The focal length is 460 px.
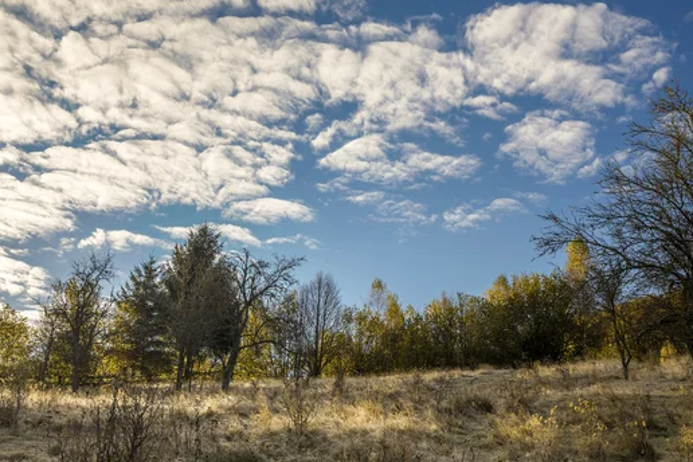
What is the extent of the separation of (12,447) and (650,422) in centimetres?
1298

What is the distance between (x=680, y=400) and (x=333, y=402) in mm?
9409

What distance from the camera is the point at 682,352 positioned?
19.9m

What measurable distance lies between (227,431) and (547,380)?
1314 cm

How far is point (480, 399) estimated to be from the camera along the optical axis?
13.7 meters

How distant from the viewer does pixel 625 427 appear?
955 cm

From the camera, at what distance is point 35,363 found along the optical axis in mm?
27056

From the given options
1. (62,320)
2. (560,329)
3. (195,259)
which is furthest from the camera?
(560,329)

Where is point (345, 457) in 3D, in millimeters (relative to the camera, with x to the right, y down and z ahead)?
(-1, 3501, 7188)

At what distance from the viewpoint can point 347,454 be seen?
7.83 m

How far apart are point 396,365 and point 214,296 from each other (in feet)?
81.7

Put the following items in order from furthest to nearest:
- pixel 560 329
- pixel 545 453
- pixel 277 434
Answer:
pixel 560 329 > pixel 277 434 > pixel 545 453

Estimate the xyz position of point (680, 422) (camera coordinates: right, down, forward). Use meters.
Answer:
(7.49, 4.30, 10.04)

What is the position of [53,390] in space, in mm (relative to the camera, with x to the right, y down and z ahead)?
(-10707, 5817, 17443)

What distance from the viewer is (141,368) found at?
32419 mm

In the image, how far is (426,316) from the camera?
150 feet

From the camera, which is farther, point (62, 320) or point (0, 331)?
point (0, 331)

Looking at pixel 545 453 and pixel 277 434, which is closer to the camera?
pixel 545 453

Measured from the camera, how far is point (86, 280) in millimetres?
24200

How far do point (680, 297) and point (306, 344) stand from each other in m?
28.4

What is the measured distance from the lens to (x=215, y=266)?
2417cm

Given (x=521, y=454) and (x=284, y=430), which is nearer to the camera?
(x=521, y=454)

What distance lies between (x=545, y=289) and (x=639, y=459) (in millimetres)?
32507
